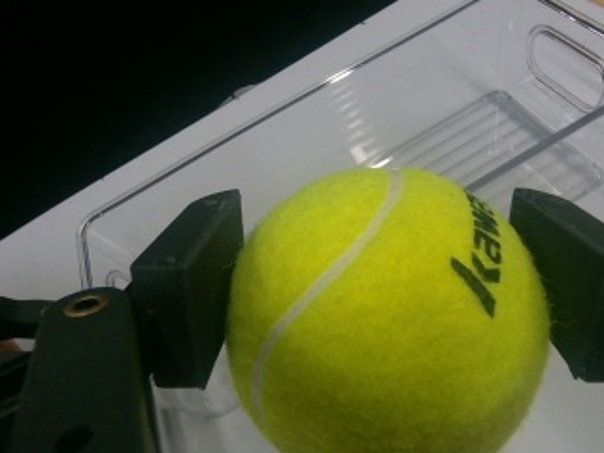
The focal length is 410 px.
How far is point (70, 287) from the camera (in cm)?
27.8
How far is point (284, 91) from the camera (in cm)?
33.0
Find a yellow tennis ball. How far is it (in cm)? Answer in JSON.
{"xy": [391, 312], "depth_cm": 6.5}
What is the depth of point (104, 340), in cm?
6.1
